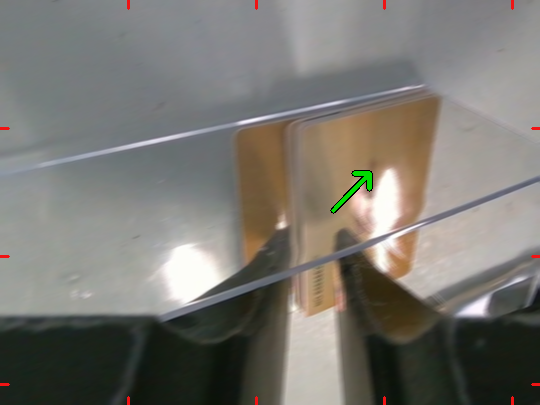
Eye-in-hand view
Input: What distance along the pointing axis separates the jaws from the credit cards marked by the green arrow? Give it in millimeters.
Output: 20 mm
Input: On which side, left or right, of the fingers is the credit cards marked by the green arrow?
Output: Right
